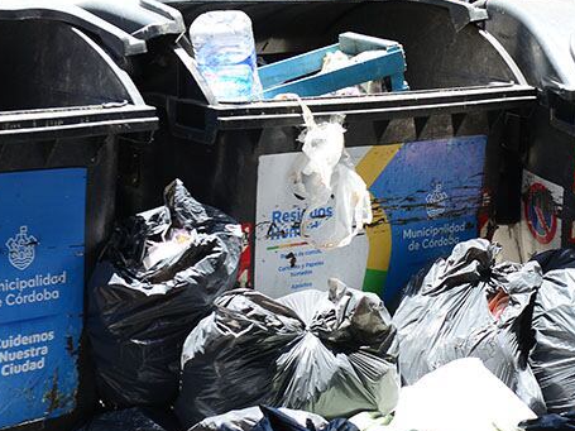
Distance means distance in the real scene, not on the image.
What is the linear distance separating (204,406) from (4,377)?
60 centimetres

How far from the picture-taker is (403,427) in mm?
4079

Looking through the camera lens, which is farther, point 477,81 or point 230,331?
point 477,81

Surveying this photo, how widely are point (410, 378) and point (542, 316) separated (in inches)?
19.5

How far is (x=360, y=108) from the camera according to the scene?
4924 millimetres

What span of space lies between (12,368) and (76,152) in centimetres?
68

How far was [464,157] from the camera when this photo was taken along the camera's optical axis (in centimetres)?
529

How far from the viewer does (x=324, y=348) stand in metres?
4.21

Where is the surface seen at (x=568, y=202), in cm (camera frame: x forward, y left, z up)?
(521, -106, 5)

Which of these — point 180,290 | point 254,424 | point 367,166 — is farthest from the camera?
point 367,166

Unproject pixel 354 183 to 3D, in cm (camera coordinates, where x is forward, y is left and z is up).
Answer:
(486, -23, 11)

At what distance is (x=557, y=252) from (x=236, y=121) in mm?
1349

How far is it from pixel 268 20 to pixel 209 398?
7.75 feet

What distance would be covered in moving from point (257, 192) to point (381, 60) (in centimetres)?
112

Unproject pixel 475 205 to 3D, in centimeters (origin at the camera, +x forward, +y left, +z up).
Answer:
(538, -73, 4)

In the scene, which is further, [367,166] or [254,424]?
[367,166]

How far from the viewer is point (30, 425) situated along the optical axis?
14.0ft

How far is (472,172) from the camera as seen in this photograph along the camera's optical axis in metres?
5.33

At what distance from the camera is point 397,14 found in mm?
6231

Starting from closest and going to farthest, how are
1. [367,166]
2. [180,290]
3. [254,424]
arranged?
[254,424] < [180,290] < [367,166]

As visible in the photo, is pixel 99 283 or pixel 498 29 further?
pixel 498 29

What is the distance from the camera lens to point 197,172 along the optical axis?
187 inches

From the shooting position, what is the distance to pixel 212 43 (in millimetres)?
5065
